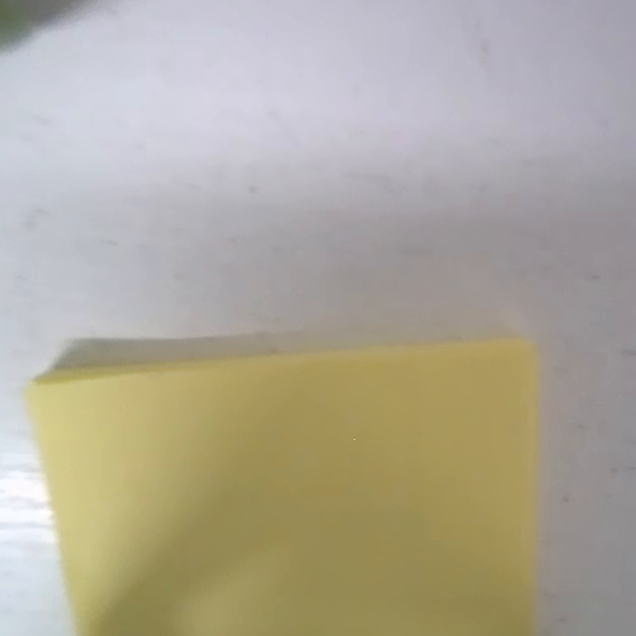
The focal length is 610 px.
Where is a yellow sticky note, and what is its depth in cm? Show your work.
Location: (352, 606)
Opposite edges: (68, 596), (532, 566)
Size in pixels = sqrt((532 - 68)^2 + (596 - 566)^2) = 465 px
Physical size: about 7.6 cm
Distance from the camera = focal length * physical size / size in pixels = 610 * 7.6 / 465 = 10.0 cm
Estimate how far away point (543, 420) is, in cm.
9.7
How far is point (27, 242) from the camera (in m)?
0.091
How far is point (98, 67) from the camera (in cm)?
8.4
